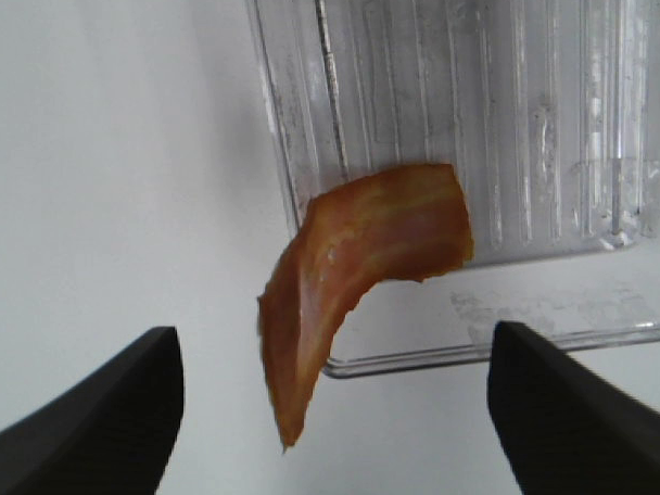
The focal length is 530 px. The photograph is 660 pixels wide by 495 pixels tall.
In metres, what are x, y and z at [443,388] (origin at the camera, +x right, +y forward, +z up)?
(0.049, 0.234, -0.060)

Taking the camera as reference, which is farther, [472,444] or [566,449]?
[472,444]

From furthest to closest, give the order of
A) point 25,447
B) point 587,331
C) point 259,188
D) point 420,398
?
point 420,398, point 259,188, point 587,331, point 25,447

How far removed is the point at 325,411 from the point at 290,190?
10.1 centimetres

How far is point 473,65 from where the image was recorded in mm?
185

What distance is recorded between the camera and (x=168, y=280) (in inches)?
8.56

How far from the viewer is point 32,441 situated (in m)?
0.08

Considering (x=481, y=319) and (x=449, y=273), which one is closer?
(x=481, y=319)

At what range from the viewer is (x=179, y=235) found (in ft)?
0.69

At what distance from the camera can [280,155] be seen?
0.20 m

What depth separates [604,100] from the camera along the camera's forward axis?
0.617 ft

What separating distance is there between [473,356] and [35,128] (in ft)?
0.57

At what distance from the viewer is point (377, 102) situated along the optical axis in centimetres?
19.0

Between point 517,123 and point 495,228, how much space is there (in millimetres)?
40

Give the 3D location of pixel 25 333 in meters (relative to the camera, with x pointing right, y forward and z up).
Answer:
(-0.126, 0.227, -0.036)

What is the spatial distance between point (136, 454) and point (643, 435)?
0.08 metres

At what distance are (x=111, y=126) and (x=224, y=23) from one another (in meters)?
0.06

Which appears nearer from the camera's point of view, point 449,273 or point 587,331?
point 587,331

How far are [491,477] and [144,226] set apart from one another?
18.8cm

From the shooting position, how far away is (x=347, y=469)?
25.0 centimetres

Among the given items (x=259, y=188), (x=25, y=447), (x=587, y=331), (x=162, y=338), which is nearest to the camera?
(x=25, y=447)

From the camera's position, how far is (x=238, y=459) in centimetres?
24.9

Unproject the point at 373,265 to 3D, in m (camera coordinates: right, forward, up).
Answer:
(0.017, 0.205, -0.007)
